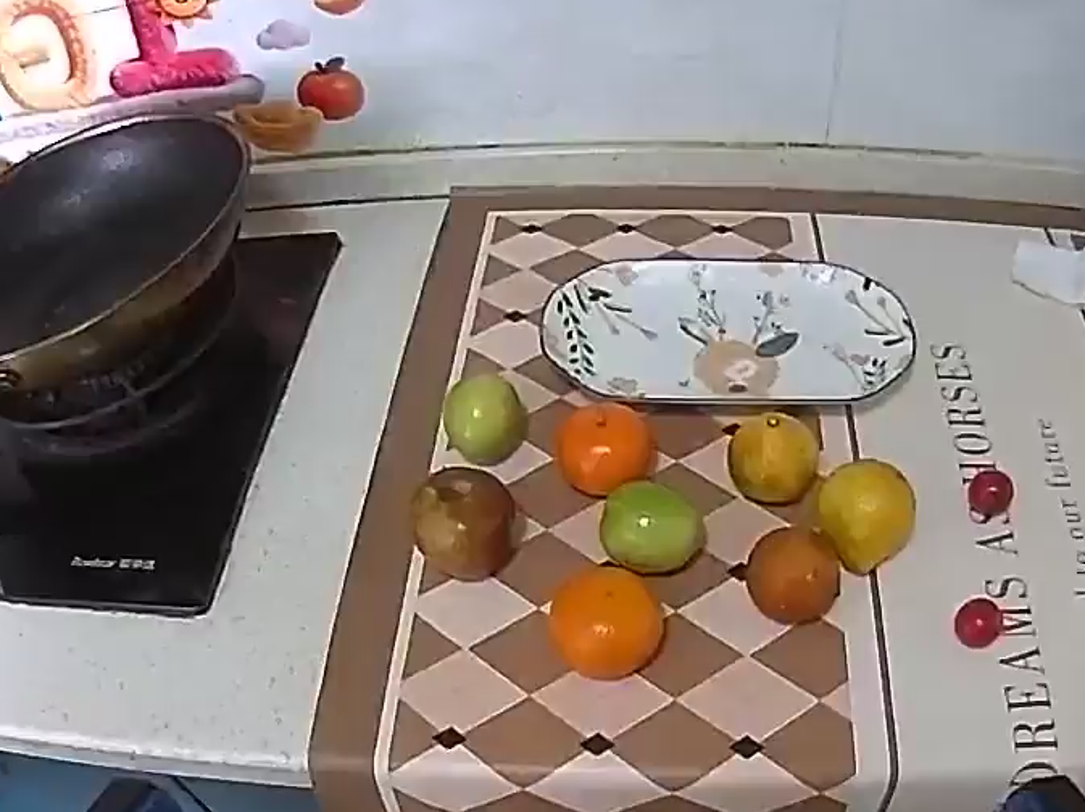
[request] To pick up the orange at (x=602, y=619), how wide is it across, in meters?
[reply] 0.060 m.
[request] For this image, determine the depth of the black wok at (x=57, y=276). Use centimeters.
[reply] 73.8 cm.
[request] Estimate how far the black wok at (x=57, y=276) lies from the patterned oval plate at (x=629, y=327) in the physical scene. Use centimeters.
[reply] 48.5 cm.
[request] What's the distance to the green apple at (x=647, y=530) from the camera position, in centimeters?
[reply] 58.2 cm.
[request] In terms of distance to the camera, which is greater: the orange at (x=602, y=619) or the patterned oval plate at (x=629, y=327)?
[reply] The patterned oval plate.
